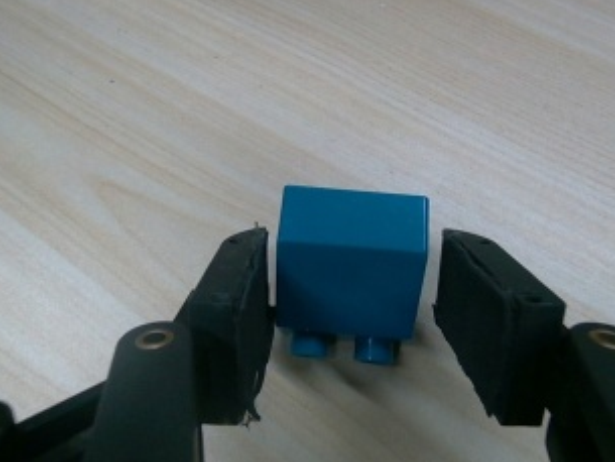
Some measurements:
Question: what is distance of the spot at pixel (x=45, y=378) to the camera
Answer: 11.5 cm

Question: The spot at pixel (x=501, y=216) is how far from the spot at pixel (x=539, y=124)?
Answer: 3.6 cm

Question: What's the depth of the spot at pixel (x=484, y=327) in this frame?
Answer: 7.5 cm

Question: Let me know the depth of the spot at pixel (x=47, y=180).
Answer: 13.5 cm

Question: Is the spot at pixel (x=553, y=59) at less than 36 cm from the camera?
Answer: Yes

Question: What's the range from the camera to the spot at pixel (x=124, y=275)?
Answer: 12.4 cm

Question: distance camera the spot at pixel (x=501, y=216)
Answer: 12.6 cm

